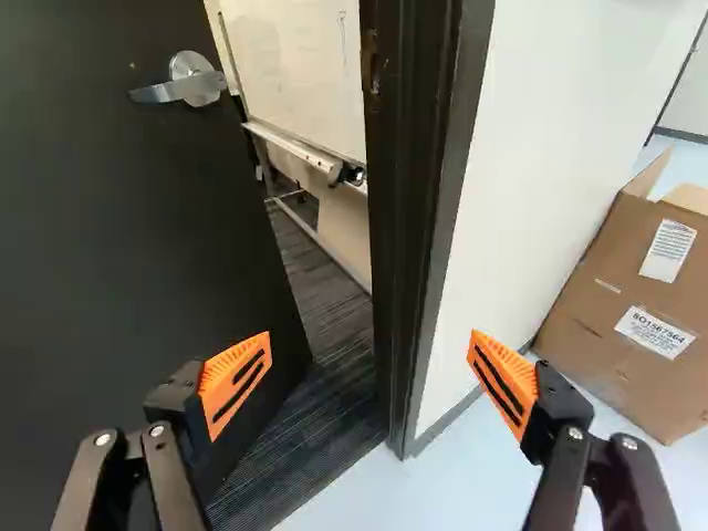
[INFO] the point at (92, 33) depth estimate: 335 mm
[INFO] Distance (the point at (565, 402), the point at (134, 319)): 645 mm
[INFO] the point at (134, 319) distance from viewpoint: 494 mm
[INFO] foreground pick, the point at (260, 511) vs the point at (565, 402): the point at (565, 402)
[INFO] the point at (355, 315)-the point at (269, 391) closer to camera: the point at (269, 391)
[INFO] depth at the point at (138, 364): 524 mm
